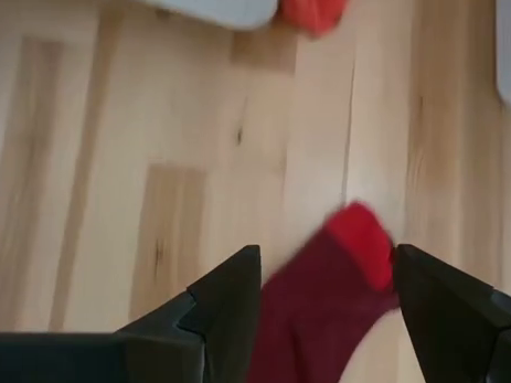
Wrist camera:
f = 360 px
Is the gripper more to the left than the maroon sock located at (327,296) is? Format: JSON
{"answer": true}
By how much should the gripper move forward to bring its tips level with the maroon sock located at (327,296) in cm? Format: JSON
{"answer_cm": 10.5}
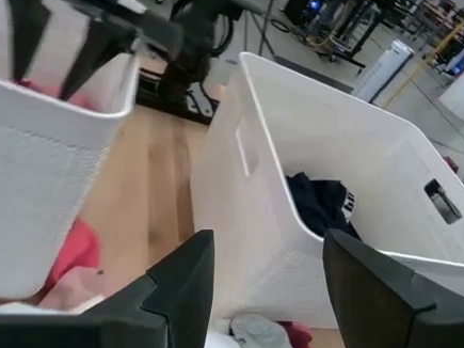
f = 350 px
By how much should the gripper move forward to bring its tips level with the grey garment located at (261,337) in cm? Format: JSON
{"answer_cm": 16.8}
